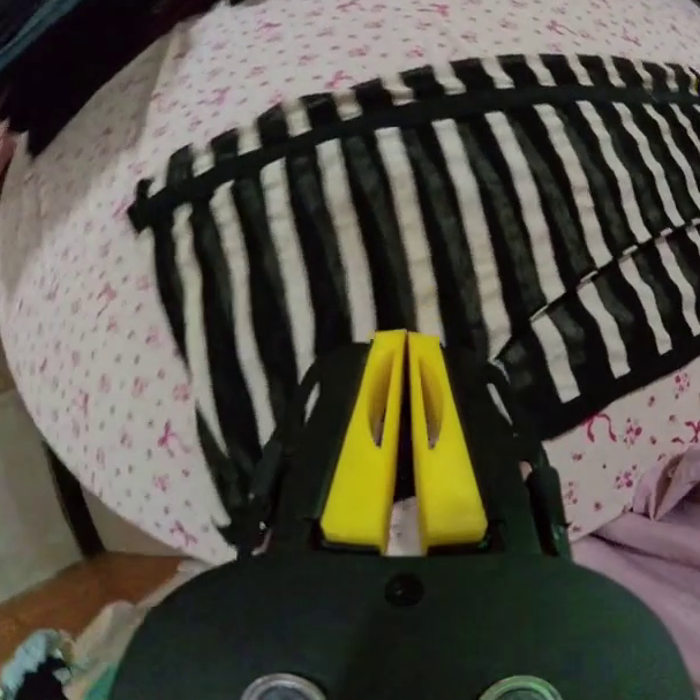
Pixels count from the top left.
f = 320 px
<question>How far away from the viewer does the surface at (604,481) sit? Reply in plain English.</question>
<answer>Depth: 193 millimetres.</answer>
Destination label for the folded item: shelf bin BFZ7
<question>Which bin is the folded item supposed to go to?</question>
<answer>Shelf bin BFZ7</answer>
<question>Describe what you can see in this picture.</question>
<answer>A black gripper with yellow fingers is held over a black-and-white striped piece of fabric lying on a white surface with a small pink pattern.</answer>
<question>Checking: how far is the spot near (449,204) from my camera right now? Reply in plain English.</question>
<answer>Roughly 212 millimetres.</answer>
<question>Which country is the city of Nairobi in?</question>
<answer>Nairobi is in Kenya.</answer>
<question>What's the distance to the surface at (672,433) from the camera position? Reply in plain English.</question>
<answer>The depth is 179 millimetres.</answer>
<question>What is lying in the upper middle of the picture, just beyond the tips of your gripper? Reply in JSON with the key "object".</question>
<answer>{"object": "striped cloth item"}</answer>
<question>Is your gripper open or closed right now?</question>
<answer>My gripper is closed, or very nearly so, with the two fingers almost touching at the tips.</answer>
